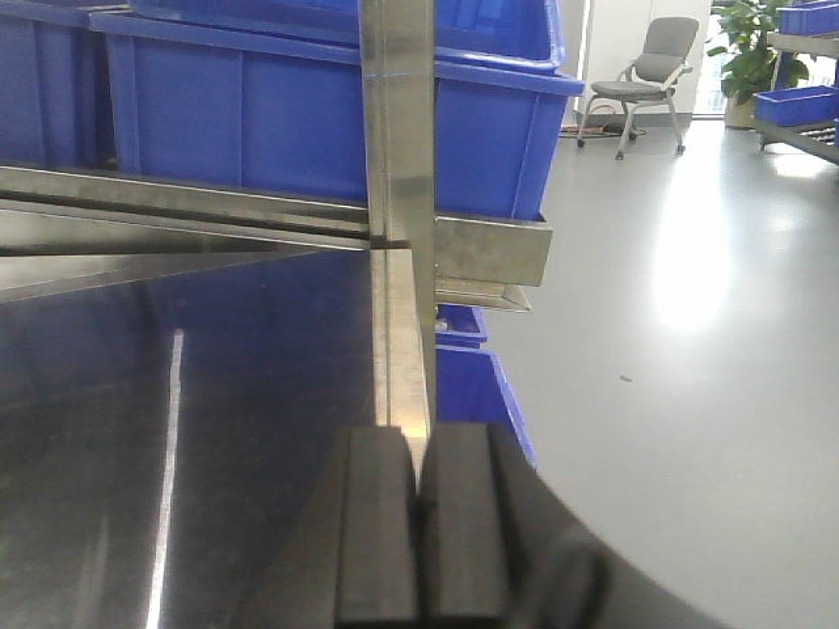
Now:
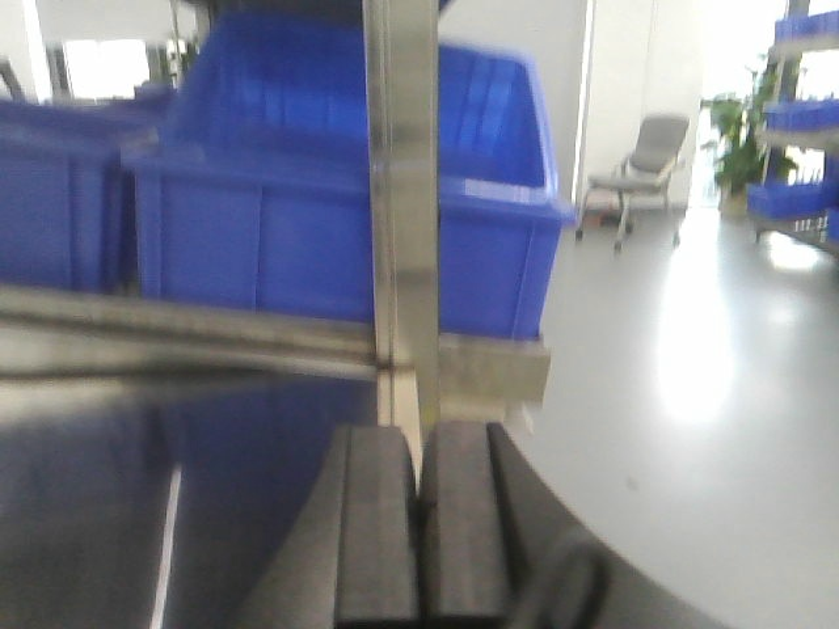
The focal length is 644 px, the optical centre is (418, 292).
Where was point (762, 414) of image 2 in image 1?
[757, 319]
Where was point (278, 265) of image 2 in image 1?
[264, 139]
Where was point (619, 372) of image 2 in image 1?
[616, 280]
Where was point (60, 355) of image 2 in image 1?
[39, 232]
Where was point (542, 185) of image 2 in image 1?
[547, 57]
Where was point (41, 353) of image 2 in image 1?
[18, 231]
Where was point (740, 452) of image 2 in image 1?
[733, 355]
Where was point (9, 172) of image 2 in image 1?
out of view
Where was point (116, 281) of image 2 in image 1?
[93, 156]
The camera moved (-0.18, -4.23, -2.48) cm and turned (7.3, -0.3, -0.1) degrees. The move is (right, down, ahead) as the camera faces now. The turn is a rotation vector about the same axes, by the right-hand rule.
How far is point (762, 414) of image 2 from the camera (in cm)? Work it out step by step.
In image 1: (757, 319)
Lens distortion: small
Corrected for the turn = (757, 319) rotated by (-7.3, 0.3, 0.1) degrees = (766, 403)
Disparity in y = 403 - 414 = -11 px
Pixels from centre = 403 - 292 = 111 px
Depth = (focal length * move down - pixels from centre * move ahead) / disparity = (644 * (-4.23) - 111 * (-2.48)) / (-11) = (-2724.12 - (-275.28)) / (-11) = -2448.84 / (-11) = 222.6 cm
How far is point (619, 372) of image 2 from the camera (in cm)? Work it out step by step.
In image 1: (616, 280)
Lens distortion: small
Corrected for the turn = (616, 280) rotated by (-7.3, 0.3, 0.1) degrees = (621, 363)
Disparity in y = 363 - 372 = -9 px, too small to triangulate
Estimated depth ≈ 257.1 cm
